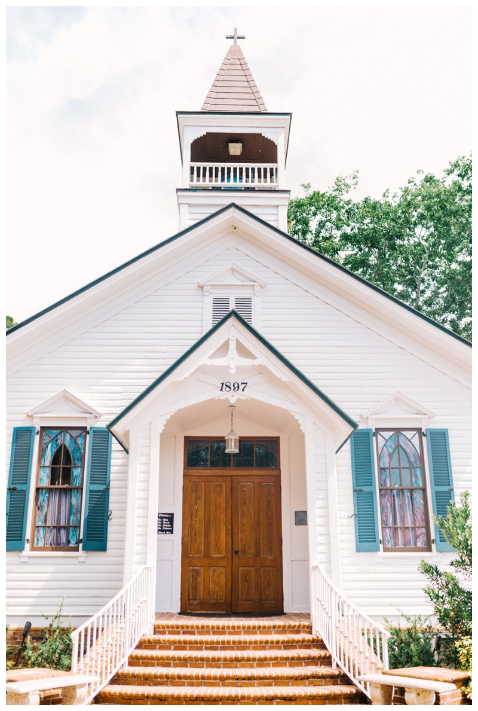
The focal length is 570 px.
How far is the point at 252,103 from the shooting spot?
48.3 ft

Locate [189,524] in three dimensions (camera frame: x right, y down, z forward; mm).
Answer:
(-882, 2979, 10016)

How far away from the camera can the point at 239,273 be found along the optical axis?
11.3 m

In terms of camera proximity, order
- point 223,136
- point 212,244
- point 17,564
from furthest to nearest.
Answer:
point 223,136 > point 212,244 > point 17,564

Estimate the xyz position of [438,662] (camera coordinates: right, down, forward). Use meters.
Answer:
(2.93, 4.50, 8.32)

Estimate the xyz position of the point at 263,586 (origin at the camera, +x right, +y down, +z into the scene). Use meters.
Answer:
(0.43, 3.97, 9.73)

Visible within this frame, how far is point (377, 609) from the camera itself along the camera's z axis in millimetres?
9375

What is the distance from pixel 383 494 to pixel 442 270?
17323mm

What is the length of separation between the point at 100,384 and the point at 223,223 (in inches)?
157

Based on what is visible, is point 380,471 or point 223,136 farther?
point 223,136

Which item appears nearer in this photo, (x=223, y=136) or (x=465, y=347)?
(x=465, y=347)

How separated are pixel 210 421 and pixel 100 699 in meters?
4.93

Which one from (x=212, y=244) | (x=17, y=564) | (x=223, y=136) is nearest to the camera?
(x=17, y=564)

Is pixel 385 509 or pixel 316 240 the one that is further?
pixel 316 240

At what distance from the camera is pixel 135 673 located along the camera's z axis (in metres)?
6.79

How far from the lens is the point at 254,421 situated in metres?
10.4

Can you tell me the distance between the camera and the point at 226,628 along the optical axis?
782 centimetres

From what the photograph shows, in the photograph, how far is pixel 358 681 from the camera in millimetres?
6434

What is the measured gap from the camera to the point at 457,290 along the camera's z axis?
24594mm

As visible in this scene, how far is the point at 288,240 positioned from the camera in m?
11.0

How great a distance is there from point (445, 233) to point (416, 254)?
1455 mm

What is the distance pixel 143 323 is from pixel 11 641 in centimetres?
580

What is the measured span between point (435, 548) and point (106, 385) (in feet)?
21.2
